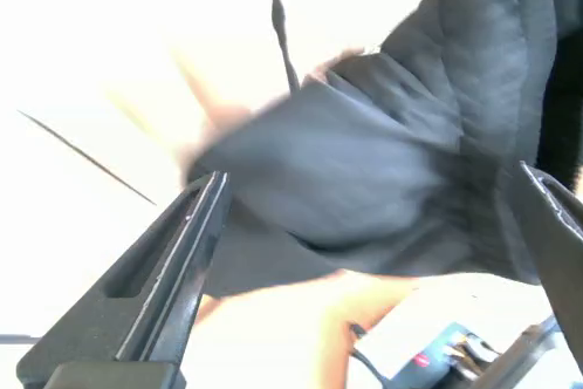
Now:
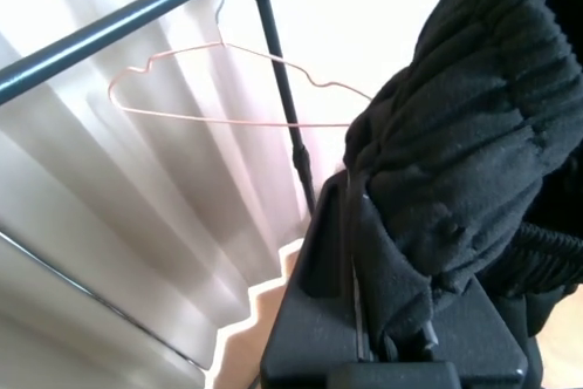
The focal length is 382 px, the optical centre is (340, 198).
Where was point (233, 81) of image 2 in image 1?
out of view
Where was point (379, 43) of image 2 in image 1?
out of view
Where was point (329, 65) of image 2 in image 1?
out of view
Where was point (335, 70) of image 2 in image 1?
out of view
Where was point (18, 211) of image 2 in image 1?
out of view
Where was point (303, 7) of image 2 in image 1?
out of view
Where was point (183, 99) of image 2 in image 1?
out of view
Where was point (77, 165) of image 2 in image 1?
out of view
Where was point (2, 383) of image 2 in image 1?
out of view
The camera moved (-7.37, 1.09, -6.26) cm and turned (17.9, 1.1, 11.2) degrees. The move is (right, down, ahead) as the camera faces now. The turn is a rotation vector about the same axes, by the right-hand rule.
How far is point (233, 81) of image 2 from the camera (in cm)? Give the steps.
Match in image 1: out of view, so can't triangulate
Depth: about 84.9 cm
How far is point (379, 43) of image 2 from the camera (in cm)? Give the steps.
Match in image 1: out of view, so can't triangulate
Depth: about 116.7 cm
